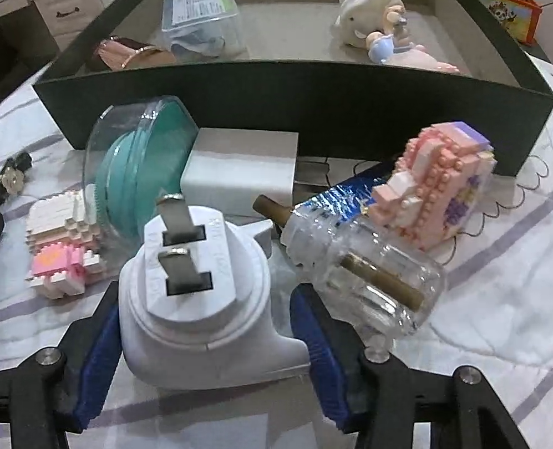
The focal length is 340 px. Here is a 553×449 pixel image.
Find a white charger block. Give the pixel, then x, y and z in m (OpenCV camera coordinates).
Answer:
[244,169], at (-0.014, -0.024, 0.146)

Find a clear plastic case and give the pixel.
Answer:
(199, 11)

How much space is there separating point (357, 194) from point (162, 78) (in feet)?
0.329

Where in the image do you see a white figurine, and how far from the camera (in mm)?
(369, 11), 195 mm

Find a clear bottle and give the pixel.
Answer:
(371, 269)

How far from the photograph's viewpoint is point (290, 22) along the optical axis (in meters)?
0.257

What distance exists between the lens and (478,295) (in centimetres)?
12.6

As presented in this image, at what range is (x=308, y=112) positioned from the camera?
148mm

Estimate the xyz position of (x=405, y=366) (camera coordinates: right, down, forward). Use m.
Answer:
(0.033, 0.034, 0.075)

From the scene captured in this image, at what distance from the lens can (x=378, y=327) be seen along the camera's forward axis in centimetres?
10.8

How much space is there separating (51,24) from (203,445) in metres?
1.318

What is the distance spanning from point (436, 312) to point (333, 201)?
0.064m

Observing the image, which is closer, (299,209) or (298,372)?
(298,372)

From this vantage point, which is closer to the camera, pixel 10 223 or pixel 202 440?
pixel 202 440

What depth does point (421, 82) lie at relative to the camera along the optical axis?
12.5cm

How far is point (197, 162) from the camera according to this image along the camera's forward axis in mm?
149

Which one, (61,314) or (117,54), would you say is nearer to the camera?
(61,314)

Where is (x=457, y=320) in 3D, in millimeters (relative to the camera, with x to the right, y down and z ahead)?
(75, 39, 122)

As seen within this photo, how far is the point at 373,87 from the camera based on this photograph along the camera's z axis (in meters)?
0.132

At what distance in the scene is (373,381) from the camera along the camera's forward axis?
0.072 m

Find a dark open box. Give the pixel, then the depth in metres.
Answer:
(299, 91), 0.139 metres

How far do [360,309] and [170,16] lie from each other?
239mm
